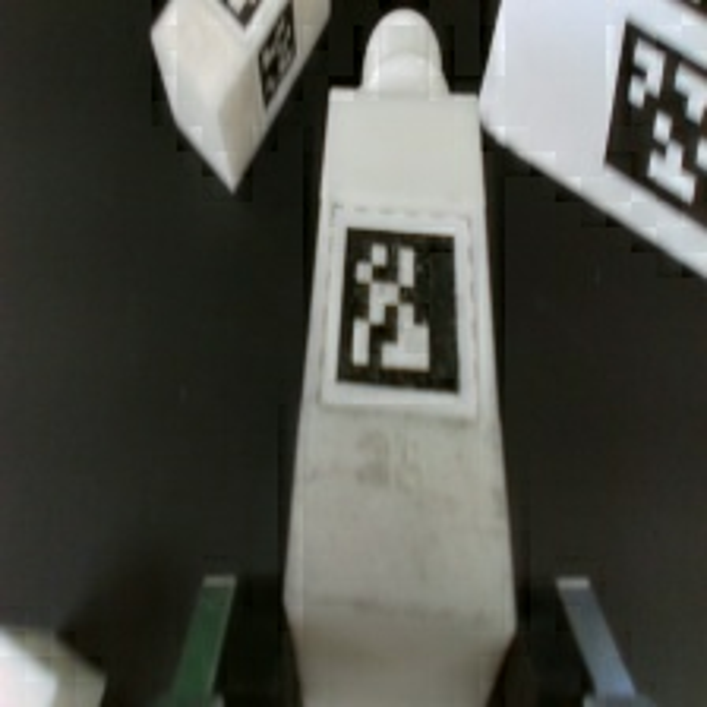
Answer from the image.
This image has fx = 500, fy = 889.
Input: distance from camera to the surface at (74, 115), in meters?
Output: Roughly 0.203 meters from the viewpoint.
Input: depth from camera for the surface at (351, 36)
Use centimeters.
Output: Close to 21.6 centimeters.
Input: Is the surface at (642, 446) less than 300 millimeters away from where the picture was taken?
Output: Yes
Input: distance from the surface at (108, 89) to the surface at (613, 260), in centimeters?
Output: About 20.7 centimeters.
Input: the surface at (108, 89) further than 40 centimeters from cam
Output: No
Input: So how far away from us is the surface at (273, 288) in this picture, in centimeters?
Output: The camera is 19.0 centimeters from the surface at (273, 288).
